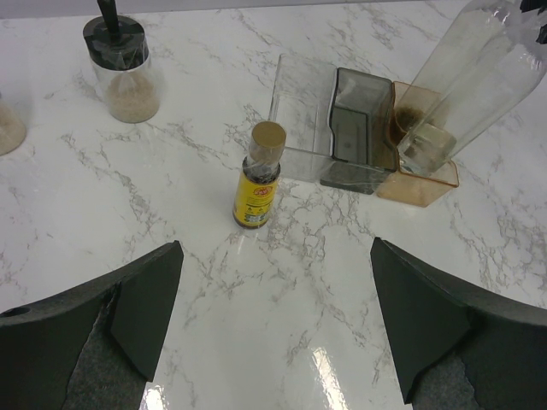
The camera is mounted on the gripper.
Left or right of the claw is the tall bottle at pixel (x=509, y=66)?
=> right
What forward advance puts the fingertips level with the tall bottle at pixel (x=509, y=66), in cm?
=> 19.9 cm
